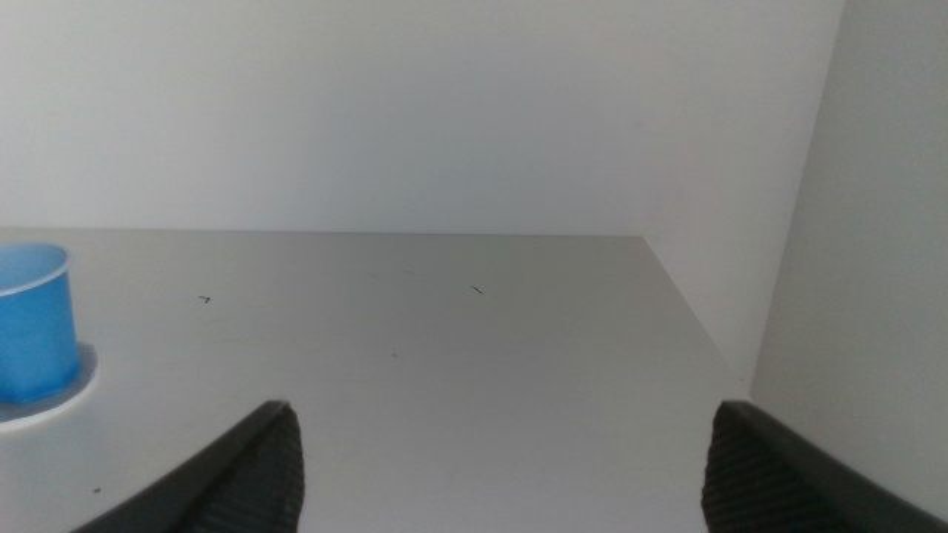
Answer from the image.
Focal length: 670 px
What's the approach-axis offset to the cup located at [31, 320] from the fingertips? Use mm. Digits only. 245
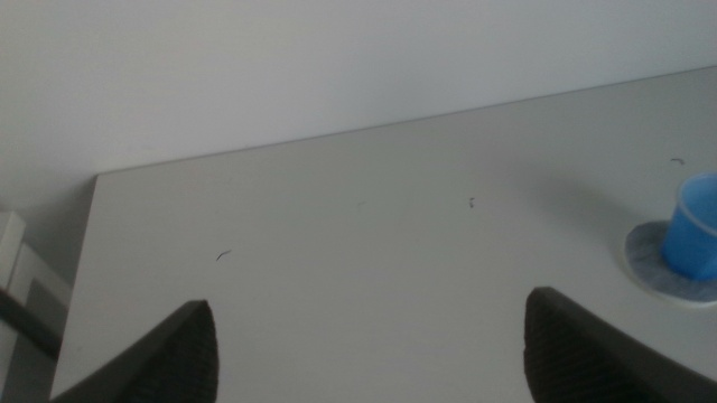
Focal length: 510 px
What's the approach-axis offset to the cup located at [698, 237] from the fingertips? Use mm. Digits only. 268
